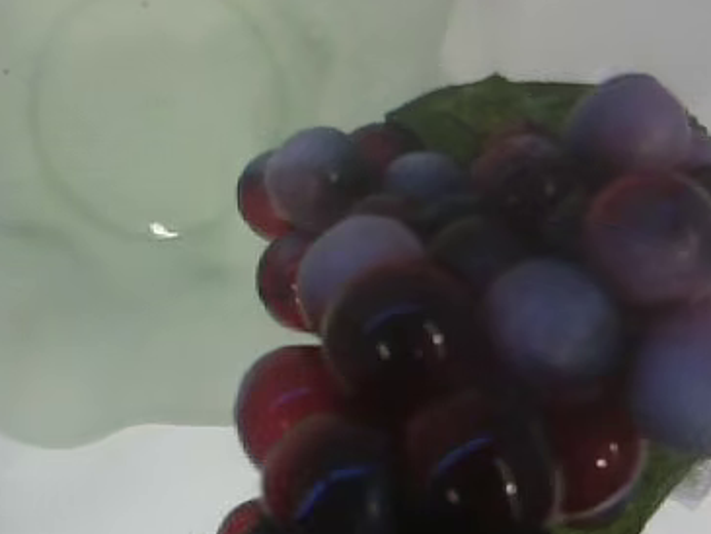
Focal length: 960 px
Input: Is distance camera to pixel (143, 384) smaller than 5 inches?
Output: No
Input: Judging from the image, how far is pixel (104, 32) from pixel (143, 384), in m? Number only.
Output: 0.124
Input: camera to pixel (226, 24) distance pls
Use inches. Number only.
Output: 13.1
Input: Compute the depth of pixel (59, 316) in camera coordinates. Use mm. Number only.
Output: 326
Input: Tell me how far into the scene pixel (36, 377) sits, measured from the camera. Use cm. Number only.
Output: 30.7
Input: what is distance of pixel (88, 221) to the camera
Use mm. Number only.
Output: 339
